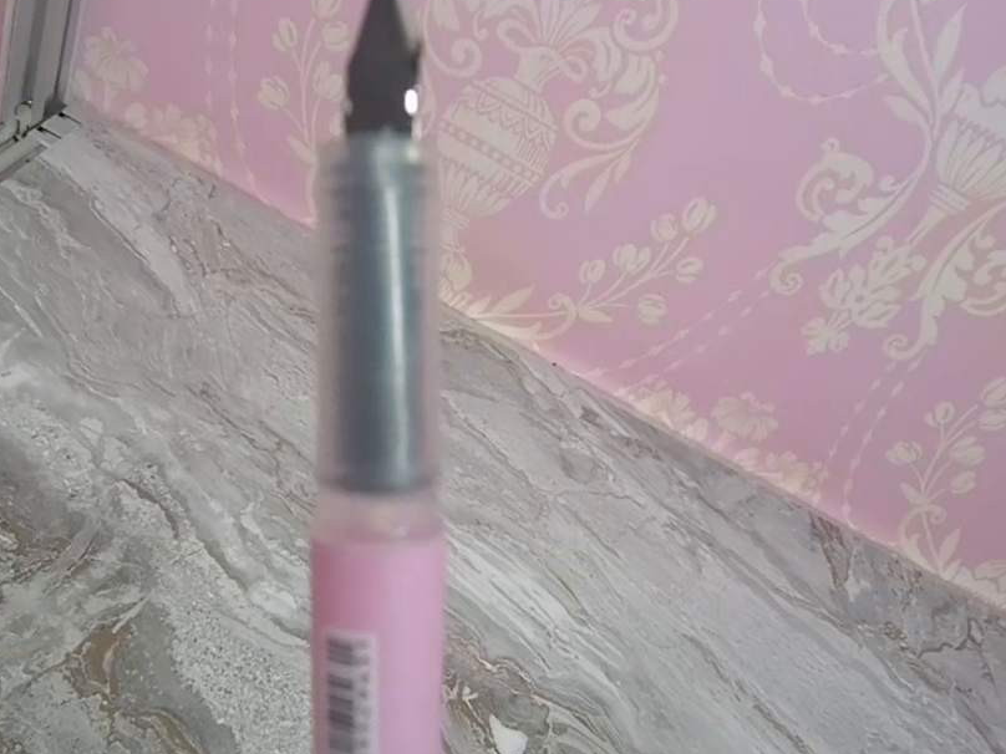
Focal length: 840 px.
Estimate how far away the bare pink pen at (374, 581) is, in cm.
7.0
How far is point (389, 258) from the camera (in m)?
0.065
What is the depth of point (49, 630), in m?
0.347
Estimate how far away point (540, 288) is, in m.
0.656
